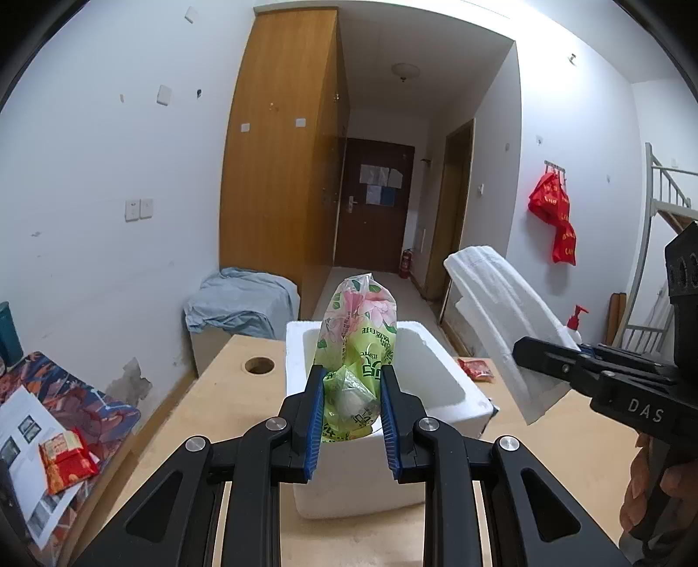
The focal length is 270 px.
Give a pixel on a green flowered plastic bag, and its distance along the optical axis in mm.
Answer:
(358, 344), 120 mm

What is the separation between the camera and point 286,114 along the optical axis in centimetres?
129.9

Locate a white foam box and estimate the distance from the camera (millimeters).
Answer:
(441, 384), 260 millimeters

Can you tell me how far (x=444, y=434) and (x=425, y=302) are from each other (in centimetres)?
317.3

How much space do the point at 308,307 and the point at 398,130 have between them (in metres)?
3.154

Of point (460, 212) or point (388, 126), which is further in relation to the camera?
point (388, 126)

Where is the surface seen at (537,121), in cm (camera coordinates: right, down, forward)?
(121.8, -119.3, 112.0)

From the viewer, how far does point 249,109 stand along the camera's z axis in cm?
127.4

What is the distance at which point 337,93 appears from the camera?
1.787 metres

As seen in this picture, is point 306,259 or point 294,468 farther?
point 306,259

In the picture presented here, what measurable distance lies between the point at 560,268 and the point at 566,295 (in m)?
0.244

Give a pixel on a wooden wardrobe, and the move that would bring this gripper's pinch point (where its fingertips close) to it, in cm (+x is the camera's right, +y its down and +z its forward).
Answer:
[279,144], offset (-42.7, -99.2, 124.2)

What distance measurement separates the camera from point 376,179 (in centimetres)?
371.3

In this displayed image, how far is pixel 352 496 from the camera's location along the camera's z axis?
20.9 cm

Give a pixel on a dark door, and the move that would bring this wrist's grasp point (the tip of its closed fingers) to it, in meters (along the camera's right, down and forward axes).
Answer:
(374,201), offset (0.369, -1.579, 3.708)

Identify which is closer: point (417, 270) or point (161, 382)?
point (161, 382)

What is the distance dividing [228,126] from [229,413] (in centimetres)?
171.9

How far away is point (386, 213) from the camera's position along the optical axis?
153.26 inches

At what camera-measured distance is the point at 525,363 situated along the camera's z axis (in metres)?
0.136

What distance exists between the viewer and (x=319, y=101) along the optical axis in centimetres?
126.8

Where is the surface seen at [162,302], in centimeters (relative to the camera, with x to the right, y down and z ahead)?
(-90.4, -0.4, 106.1)
